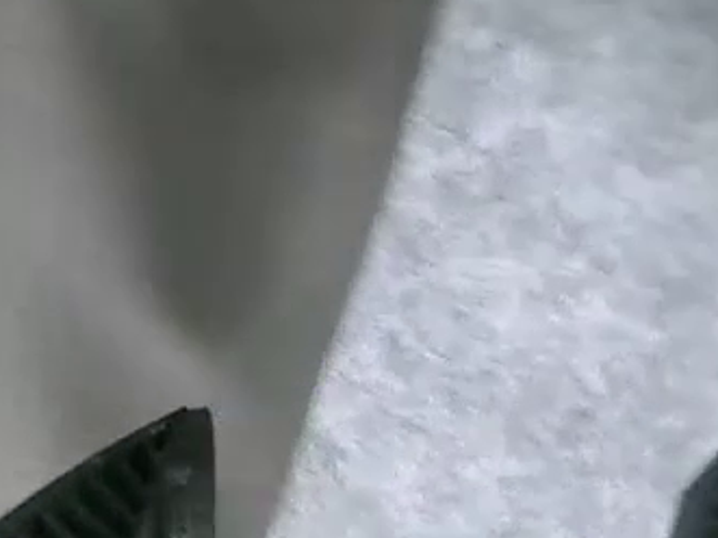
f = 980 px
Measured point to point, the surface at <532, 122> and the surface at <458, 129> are 1cm apart.
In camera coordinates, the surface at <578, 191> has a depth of 16cm.
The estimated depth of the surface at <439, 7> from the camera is 14cm.
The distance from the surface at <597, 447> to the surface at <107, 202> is 10cm.
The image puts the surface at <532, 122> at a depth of 15cm.
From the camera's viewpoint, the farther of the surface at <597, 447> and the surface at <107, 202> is the surface at <597, 447>.
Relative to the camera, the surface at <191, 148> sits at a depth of 15cm.
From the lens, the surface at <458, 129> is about 15cm away.
